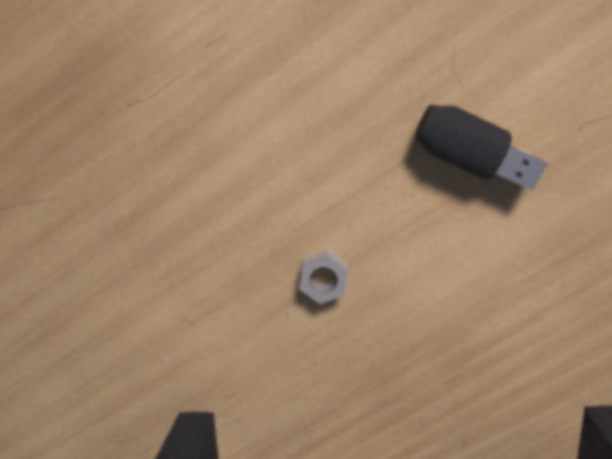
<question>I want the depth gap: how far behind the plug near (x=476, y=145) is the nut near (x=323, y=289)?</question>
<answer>2.3 centimeters</answer>
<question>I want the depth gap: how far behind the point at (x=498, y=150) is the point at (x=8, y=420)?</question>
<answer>4.5 centimeters</answer>
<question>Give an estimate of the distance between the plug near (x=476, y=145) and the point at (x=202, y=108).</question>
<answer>7.3 centimeters</answer>
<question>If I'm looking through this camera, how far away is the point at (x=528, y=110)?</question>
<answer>15.6 centimeters</answer>
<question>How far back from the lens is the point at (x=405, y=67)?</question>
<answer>15.4 centimeters</answer>
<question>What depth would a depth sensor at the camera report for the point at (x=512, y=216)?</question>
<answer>16.4 centimeters</answer>
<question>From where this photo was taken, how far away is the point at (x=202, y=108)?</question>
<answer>15.9 centimeters</answer>
